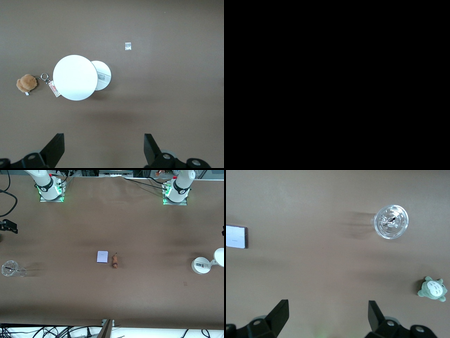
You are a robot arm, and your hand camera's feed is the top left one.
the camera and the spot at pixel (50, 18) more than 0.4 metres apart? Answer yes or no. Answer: Yes.
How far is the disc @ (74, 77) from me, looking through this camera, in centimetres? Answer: 34 centimetres.
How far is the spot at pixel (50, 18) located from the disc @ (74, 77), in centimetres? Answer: 35 centimetres.
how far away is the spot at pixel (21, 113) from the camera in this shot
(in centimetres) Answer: 59 centimetres.
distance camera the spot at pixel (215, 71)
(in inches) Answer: 22 inches.
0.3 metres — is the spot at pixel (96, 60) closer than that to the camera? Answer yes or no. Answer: No.
